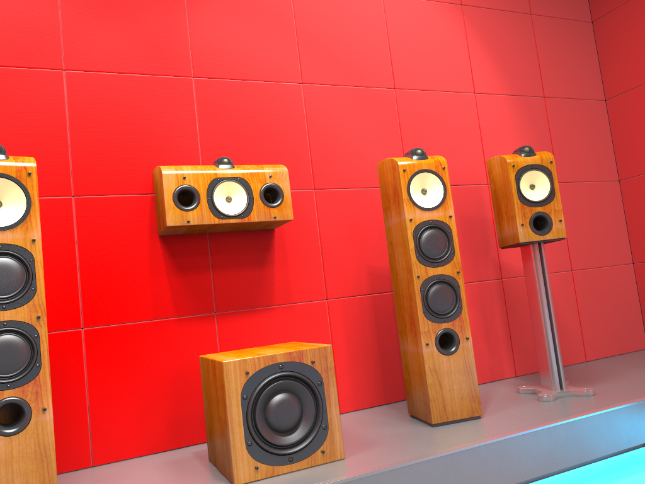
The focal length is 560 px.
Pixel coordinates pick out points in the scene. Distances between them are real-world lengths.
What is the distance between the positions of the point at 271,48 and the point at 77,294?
4.45ft

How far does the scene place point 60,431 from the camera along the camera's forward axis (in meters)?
2.00

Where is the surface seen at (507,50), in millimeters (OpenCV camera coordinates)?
(1036, -1071, 3130)

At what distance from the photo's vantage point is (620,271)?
10.7ft

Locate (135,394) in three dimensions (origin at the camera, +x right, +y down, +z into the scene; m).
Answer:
(-0.71, 0.58, 2.11)

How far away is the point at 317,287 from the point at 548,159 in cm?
112

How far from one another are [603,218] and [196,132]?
7.77ft

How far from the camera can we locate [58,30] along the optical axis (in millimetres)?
2183

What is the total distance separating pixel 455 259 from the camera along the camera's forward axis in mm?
2129

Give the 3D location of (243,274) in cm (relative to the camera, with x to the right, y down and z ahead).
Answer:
(-33, 14, 235)

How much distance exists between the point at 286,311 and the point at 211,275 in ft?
1.16

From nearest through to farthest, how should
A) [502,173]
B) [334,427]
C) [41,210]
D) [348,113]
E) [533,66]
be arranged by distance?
1. [334,427]
2. [41,210]
3. [502,173]
4. [348,113]
5. [533,66]

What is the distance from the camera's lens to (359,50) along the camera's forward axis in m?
2.73

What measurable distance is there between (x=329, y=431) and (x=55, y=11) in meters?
1.89

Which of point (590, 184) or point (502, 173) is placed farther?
point (590, 184)

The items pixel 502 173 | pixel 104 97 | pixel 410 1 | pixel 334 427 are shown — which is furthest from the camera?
pixel 410 1

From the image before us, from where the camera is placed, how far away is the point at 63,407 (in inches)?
79.2

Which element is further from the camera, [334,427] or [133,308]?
[133,308]

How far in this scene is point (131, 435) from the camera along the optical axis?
2.09 m

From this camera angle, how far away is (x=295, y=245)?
8.06ft

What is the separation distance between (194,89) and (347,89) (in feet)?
2.40

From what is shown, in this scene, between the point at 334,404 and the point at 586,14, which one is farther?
the point at 586,14

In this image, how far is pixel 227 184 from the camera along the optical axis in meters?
2.14
